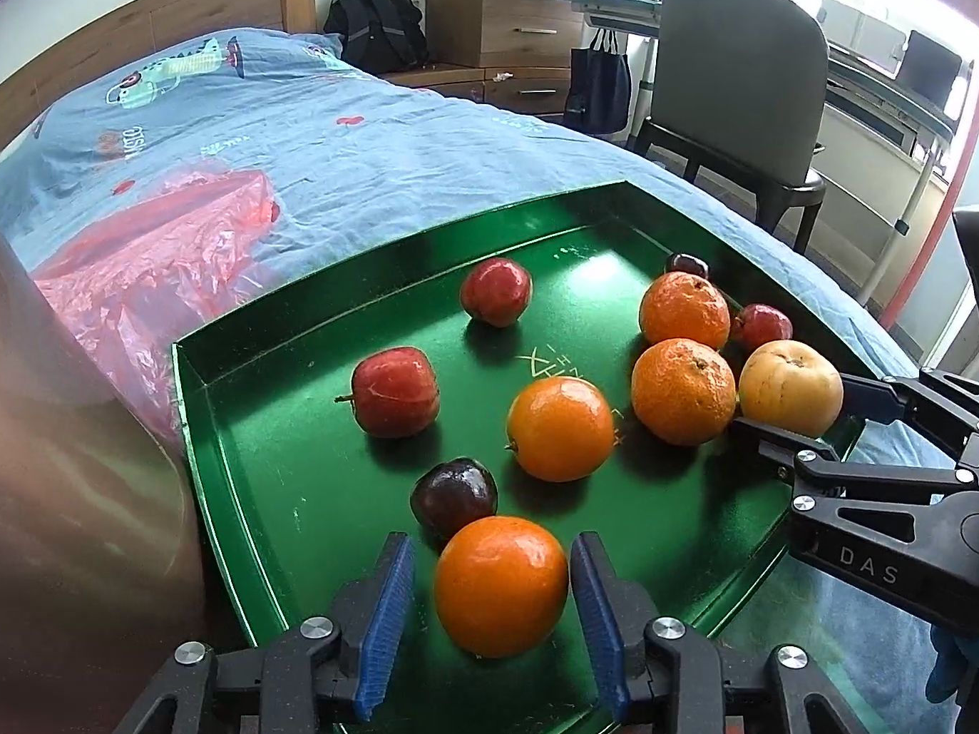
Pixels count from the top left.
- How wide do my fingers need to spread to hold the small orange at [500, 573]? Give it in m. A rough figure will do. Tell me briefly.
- Probably around 0.03 m.
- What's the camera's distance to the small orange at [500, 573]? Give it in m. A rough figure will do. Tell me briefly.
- Around 0.10 m.
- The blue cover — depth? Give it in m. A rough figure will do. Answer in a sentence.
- The blue cover sits about 0.35 m away.
